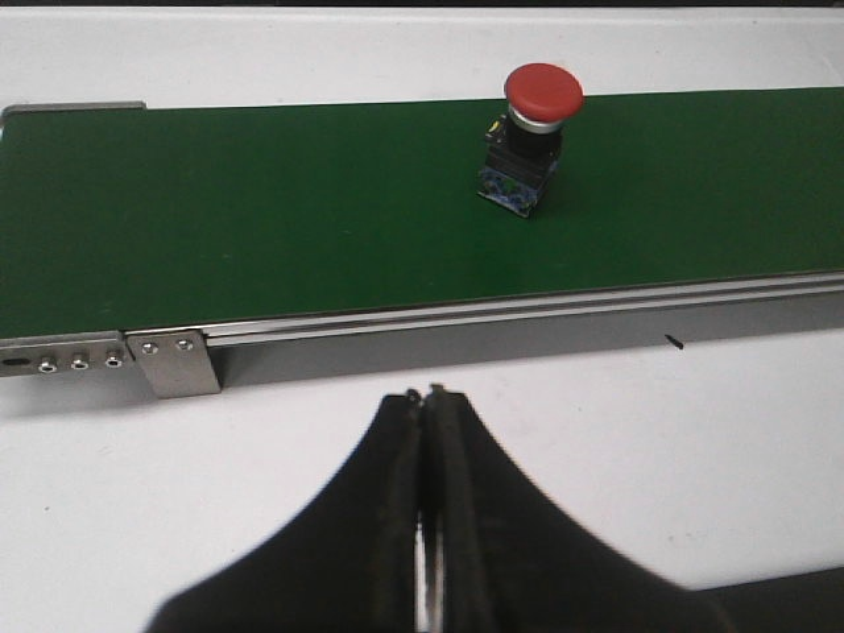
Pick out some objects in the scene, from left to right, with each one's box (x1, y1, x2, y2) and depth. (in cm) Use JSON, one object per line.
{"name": "green board with metal frame", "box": [0, 88, 844, 373], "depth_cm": 34.3}
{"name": "red push button switch", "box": [505, 63, 584, 124], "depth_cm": 30.5}

